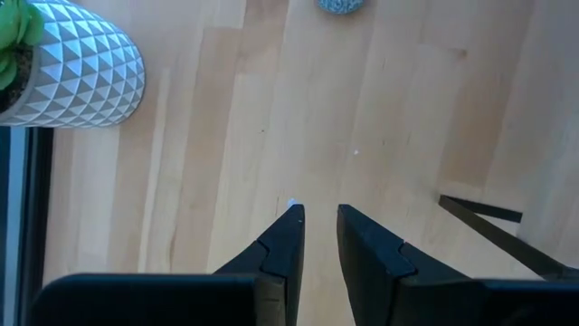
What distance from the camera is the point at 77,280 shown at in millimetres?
35

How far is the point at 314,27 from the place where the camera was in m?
0.311

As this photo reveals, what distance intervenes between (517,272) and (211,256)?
33.6cm

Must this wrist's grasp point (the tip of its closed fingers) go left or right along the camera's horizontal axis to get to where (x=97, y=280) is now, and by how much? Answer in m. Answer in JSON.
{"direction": "left", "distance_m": 0.034}

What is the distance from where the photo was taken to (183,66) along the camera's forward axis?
0.343 meters

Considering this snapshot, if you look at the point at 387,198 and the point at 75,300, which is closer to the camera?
the point at 75,300

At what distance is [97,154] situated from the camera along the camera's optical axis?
37.6 centimetres

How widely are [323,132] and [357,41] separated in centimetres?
10.1

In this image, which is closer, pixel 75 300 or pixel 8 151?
pixel 75 300

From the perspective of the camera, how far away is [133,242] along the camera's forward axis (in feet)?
1.240

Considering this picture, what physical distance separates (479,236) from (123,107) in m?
0.413

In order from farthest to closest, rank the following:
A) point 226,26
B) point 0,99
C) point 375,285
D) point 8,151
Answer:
point 8,151, point 226,26, point 0,99, point 375,285

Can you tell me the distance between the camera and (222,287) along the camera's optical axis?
0.035 metres

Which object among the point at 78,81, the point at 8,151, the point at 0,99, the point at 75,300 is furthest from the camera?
the point at 8,151

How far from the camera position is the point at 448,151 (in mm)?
298

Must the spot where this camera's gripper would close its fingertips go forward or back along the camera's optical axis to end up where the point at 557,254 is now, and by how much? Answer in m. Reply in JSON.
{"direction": "forward", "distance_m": 0.048}

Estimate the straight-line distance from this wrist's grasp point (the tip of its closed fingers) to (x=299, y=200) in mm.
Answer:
223

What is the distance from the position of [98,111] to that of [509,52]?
1.380 feet

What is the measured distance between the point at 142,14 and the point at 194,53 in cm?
8.2

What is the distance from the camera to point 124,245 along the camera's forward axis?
0.381 metres

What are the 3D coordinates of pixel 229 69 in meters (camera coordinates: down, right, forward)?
(-0.110, -0.072, 0.333)

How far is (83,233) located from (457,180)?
18.36 inches

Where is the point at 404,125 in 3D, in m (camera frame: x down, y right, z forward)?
(-0.042, 0.117, 0.303)

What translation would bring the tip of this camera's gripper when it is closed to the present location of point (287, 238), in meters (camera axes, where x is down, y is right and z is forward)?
(-0.001, -0.011, -0.035)

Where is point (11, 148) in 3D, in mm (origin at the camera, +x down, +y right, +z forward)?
(-22, -362, 373)

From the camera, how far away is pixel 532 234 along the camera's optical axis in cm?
16.0
